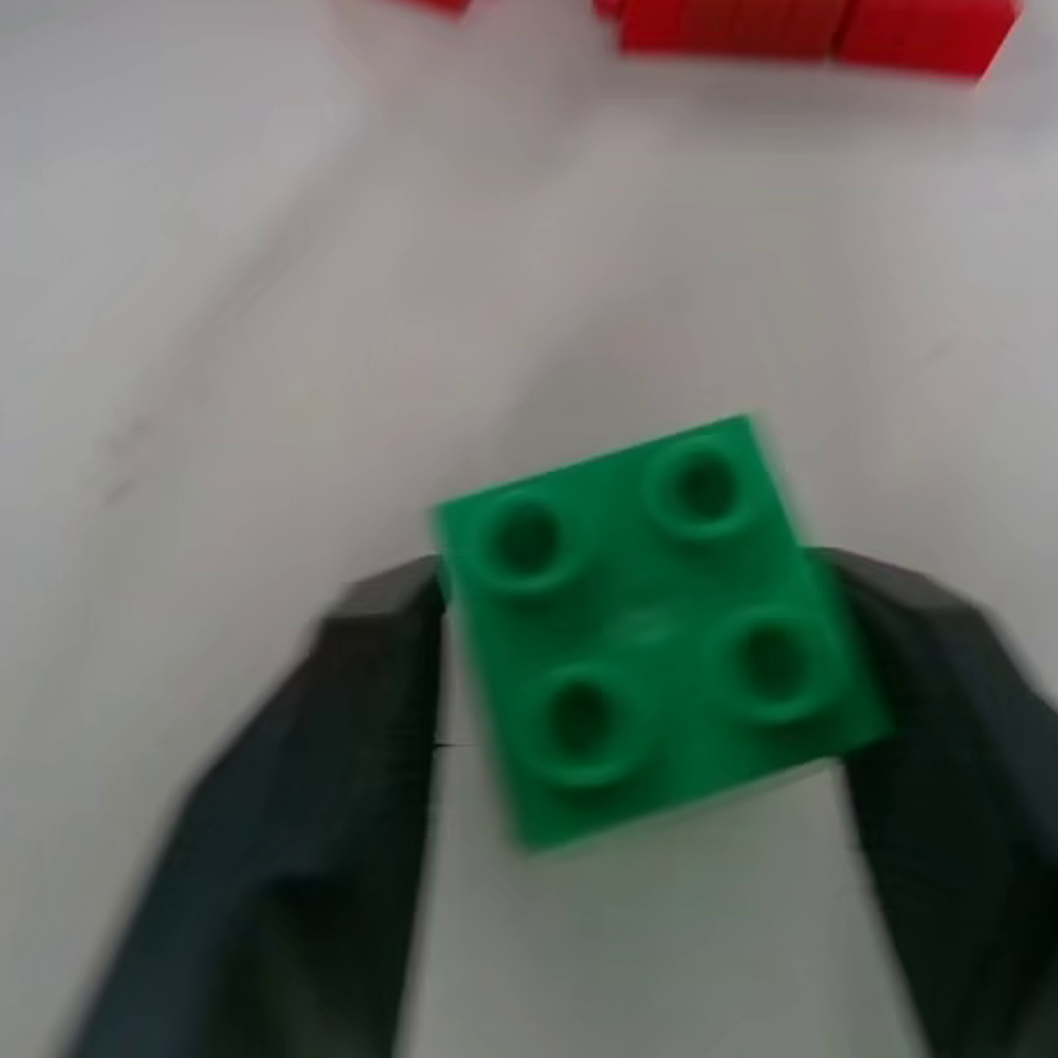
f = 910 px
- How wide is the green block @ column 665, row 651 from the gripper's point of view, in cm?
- Just about 3.5 cm.
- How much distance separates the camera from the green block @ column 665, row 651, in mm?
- 88 mm.
